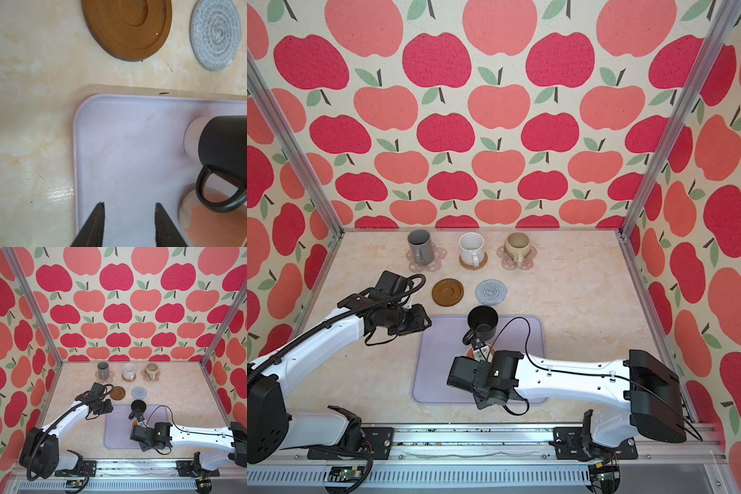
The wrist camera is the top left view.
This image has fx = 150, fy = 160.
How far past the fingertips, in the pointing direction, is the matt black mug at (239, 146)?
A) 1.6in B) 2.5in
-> B) 2.5in
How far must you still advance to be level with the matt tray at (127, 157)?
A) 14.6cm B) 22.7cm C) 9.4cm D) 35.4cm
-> C) 9.4cm
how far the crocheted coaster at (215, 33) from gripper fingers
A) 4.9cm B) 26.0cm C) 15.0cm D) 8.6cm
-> B) 26.0cm
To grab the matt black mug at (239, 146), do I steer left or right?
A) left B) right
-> B) right
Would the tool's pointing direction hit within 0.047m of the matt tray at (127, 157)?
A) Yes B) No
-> A) Yes
